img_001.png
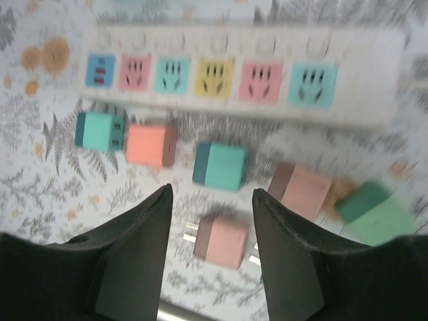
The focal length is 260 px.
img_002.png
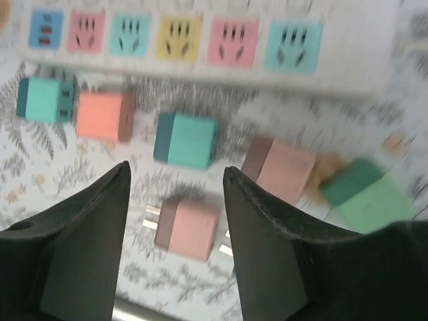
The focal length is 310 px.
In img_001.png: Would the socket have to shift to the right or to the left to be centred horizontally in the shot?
Left
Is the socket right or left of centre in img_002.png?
Right
